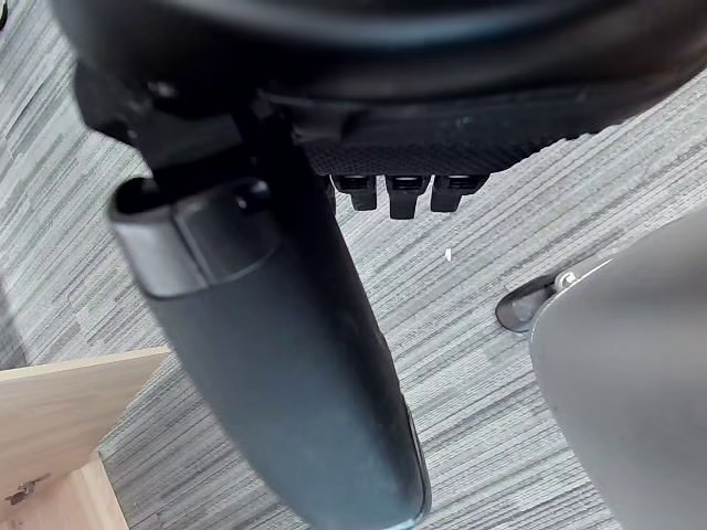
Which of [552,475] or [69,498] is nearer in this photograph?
[552,475]

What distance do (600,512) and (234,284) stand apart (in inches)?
29.00

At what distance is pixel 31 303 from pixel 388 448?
4.334 ft

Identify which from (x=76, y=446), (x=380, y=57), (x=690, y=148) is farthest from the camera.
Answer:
(x=76, y=446)

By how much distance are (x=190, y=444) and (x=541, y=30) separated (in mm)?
938

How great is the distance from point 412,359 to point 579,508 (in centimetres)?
34.9

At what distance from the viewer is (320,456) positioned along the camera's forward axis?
65mm

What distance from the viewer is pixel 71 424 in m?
0.676

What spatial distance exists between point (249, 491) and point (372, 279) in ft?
1.726

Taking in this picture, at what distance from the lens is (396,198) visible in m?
0.119

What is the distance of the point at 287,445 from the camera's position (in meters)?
0.062

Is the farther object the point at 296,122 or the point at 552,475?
the point at 552,475

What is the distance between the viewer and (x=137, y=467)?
815 millimetres

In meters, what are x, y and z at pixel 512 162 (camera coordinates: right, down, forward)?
(0.032, -0.022, 0.070)

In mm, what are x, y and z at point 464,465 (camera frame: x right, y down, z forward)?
(185, 343, 590)

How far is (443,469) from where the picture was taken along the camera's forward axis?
60.0 cm

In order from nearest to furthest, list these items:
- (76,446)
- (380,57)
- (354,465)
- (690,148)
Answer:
(380,57), (354,465), (690,148), (76,446)

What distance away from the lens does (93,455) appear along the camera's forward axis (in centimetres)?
86.4

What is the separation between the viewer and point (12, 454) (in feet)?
1.976

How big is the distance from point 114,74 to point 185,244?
2.4 centimetres

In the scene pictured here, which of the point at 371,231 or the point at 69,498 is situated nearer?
the point at 371,231

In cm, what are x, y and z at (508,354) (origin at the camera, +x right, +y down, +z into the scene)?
(25.6, 14.5, 57.5)

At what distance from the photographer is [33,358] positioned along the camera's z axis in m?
0.957
